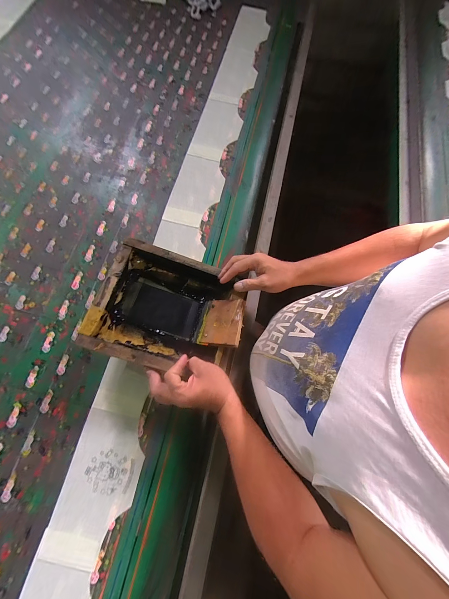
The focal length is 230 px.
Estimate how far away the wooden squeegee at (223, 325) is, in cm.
49.1
